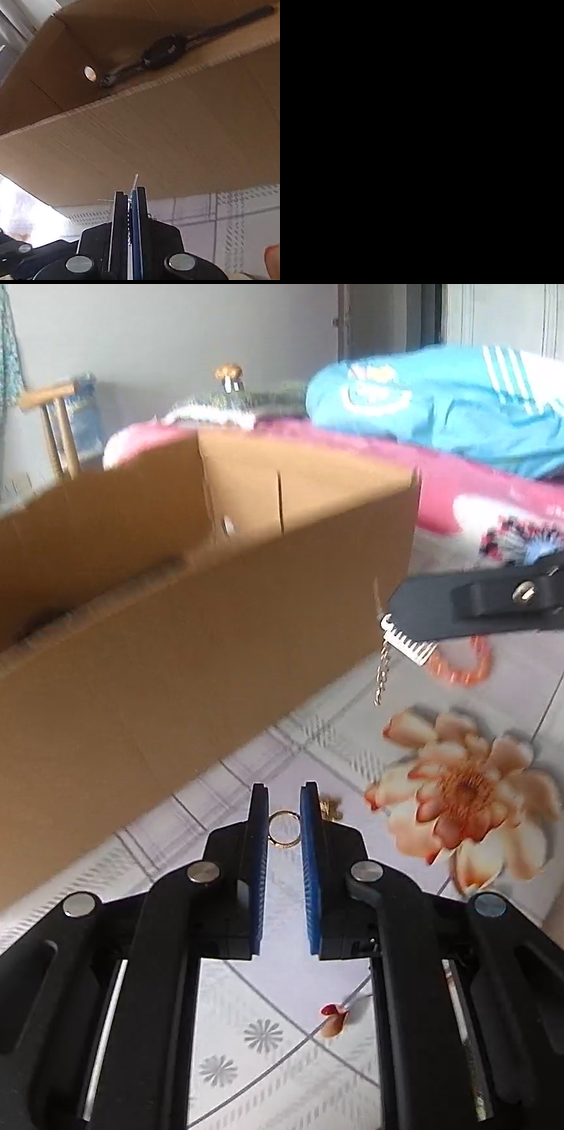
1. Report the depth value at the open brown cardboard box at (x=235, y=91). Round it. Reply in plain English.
The range from the camera to the open brown cardboard box at (x=235, y=91) is 5 in.
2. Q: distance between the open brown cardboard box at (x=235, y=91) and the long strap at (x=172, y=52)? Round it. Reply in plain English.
The vector from the open brown cardboard box at (x=235, y=91) to the long strap at (x=172, y=52) has a length of 9 in.
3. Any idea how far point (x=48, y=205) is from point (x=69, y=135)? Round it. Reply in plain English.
The 3D distance between point (x=48, y=205) and point (x=69, y=135) comes to 6 in.
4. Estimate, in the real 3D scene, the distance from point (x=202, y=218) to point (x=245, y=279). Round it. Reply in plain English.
A straight line from point (x=202, y=218) to point (x=245, y=279) would be 2 in long.
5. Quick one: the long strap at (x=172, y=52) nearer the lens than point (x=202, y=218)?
nope
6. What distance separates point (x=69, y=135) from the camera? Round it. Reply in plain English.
Measured from the camera, point (x=69, y=135) is 8 in away.
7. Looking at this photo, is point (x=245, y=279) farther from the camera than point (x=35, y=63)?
nope
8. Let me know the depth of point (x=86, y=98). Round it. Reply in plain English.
The range from the camera to point (x=86, y=98) is 16 in.
